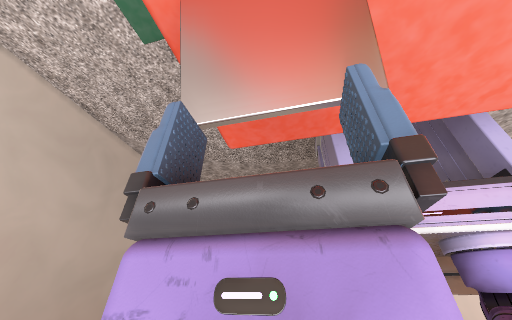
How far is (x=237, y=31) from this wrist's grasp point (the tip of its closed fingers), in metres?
0.163

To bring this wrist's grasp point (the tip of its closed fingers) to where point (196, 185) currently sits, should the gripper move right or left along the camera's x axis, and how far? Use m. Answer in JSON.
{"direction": "left", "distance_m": 0.027}

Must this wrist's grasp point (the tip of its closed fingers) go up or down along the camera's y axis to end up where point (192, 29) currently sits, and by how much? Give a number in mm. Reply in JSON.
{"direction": "up", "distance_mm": 133}

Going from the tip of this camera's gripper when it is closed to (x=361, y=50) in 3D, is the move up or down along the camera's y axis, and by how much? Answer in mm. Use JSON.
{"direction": "up", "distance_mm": 76}

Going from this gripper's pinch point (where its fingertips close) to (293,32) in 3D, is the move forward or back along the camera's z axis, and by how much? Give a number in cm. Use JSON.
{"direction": "forward", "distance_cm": 9.1}

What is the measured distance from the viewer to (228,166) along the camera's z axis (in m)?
2.072

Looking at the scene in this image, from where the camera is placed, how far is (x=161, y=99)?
1.354m

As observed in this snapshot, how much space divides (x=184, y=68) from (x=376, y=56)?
0.692ft

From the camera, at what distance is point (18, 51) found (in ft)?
3.567

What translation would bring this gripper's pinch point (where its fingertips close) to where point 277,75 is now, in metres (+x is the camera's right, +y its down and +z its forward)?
(0.018, -0.058, 0.085)

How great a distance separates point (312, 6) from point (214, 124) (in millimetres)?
170

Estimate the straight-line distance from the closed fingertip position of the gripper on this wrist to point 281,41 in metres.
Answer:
0.137

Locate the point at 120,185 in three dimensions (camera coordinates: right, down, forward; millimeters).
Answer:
(-1132, 213, 1651)

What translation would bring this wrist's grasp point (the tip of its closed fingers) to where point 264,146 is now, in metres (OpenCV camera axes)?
(0.072, -0.089, 1.657)

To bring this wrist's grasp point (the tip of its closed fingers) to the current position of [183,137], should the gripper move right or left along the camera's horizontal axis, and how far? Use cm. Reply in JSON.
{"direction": "left", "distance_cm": 4.8}

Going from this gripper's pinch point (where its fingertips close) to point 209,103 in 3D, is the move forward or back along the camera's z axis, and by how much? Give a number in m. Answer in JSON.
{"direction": "forward", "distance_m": 0.097}

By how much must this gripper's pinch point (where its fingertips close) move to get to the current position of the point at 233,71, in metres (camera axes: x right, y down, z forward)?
(-0.031, -0.068, 0.098)

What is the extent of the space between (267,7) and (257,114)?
0.435ft

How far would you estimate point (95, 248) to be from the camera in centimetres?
139.3

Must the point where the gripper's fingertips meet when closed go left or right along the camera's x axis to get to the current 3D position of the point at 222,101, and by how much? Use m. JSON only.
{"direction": "left", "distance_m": 0.042}
